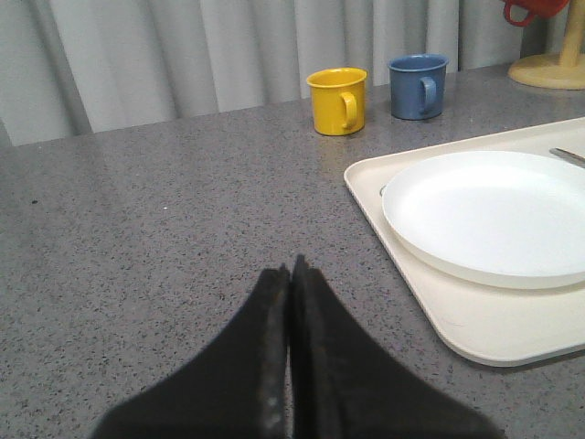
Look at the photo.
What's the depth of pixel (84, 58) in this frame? 25.9 inches
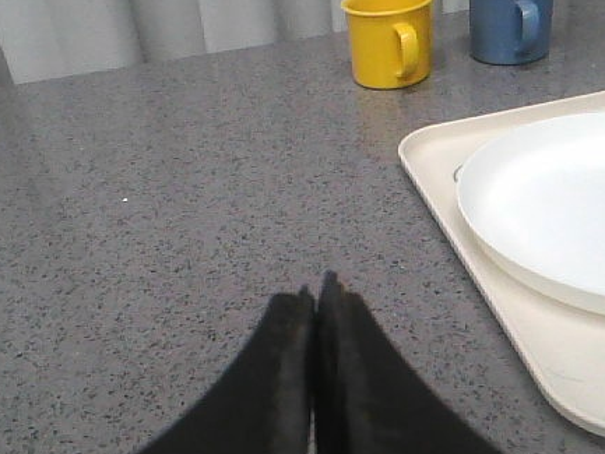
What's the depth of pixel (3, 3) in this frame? 26.3 inches
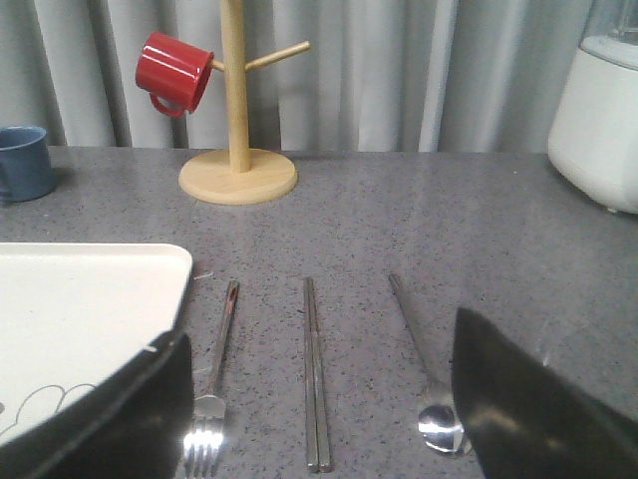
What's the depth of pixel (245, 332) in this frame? 15.4 inches
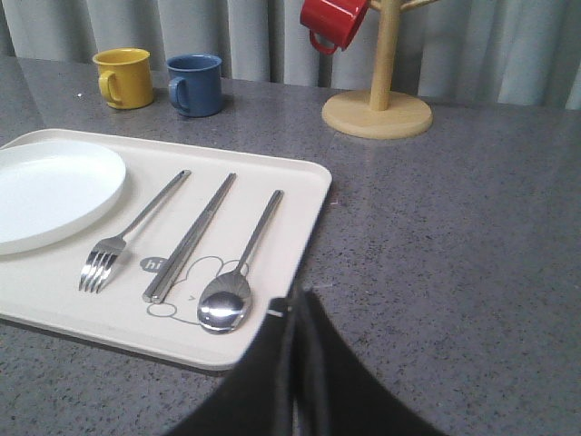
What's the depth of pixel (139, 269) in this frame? 14.1 inches
